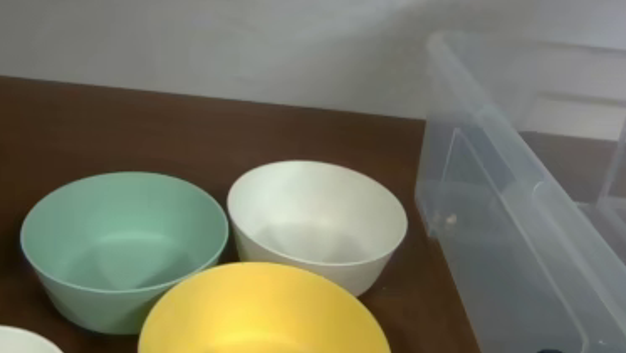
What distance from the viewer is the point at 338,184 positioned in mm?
408

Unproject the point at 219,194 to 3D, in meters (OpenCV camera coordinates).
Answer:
(-0.078, 0.015, 0.445)

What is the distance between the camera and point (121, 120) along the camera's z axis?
53.7 cm

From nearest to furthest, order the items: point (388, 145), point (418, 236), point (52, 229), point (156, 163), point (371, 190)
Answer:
1. point (52, 229)
2. point (371, 190)
3. point (418, 236)
4. point (156, 163)
5. point (388, 145)

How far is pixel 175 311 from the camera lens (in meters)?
0.270

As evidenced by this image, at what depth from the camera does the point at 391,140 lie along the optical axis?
57.8 cm

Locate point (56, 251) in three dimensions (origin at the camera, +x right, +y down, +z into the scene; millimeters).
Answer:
(-160, 46, 326)

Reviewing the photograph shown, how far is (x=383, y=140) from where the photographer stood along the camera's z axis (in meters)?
0.576

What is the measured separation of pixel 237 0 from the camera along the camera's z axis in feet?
1.853

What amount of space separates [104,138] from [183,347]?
28.6 centimetres

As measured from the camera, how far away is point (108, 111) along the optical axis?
55.2 centimetres

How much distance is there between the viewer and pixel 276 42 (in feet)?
1.929

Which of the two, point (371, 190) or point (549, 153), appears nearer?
point (371, 190)

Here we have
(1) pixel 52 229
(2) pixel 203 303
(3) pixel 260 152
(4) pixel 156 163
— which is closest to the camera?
(2) pixel 203 303

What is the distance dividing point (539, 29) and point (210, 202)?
1.397ft

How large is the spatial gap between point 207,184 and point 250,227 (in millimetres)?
96

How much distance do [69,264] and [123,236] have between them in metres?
0.043

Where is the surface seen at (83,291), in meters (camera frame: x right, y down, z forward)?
(-0.118, 0.059, 0.270)

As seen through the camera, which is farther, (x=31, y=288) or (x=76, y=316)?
(x=31, y=288)

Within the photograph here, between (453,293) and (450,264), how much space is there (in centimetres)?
1.9

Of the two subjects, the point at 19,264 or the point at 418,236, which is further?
the point at 418,236

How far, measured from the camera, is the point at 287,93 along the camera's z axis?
2.022 feet

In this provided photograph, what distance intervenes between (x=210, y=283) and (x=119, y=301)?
48 mm
